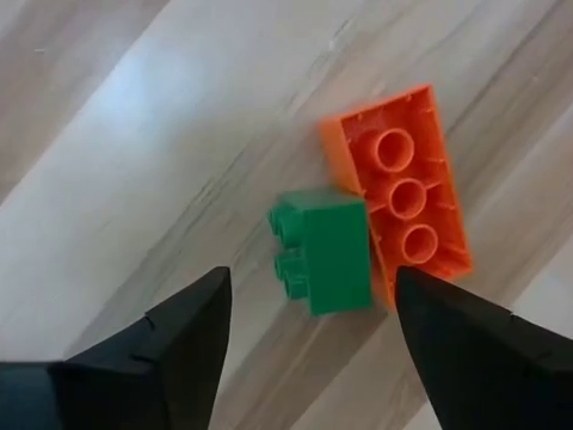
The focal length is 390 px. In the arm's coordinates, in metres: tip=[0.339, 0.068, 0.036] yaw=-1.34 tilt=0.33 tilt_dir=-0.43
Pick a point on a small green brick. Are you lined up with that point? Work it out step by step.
Small green brick: pixel (324, 252)
Spot straight below the gripper: (309, 284)
Error right in the image: about 0.004 m
Error up in the image: about 0.009 m
Image right, in the arm's axes = (cos(yaw), sin(yaw)) = (cos(-1.34), sin(-1.34)) = (0.229, -0.973)
Image up, in the arm's axes = (-sin(yaw), cos(yaw)) = (0.973, 0.229)
Move = error right * image right + error up * image up = 0.004 * (0.229, -0.973) + 0.009 * (0.973, 0.229) = (0.010, -0.002) m
New position = tip + move = (0.339, 0.068) + (0.010, -0.002) = (0.349, 0.066) m
Length of the move = sqrt(0.010^2 + (-0.002)^2) = 0.010 m
Lined up (within 0.02 m)? 0.010 < 0.02, so yes
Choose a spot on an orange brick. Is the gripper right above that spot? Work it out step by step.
Orange brick: pixel (399, 195)
Spot straight below the gripper: (309, 284)
Error right in the image: about 0.034 m
Error up in the image: about 0.025 m
Image right, in the arm's axes = (cos(yaw), sin(yaw)) = (cos(-1.34), sin(-1.34)) = (0.229, -0.973)
Image up, in the arm's axes = (-sin(yaw), cos(yaw)) = (0.973, 0.229)
Move = error right * image right + error up * image up = 0.034 * (0.229, -0.973) + 0.025 * (0.973, 0.229) = (0.032, -0.027) m
New position = tip + move = (0.339, 0.068) + (0.032, -0.027) = (0.371, 0.041) m
Length of the move = sqrt(0.032^2 + (-0.027)^2) = 0.042 m
Lined up (within 0.02 m)? 0.042 >= 0.02, so no
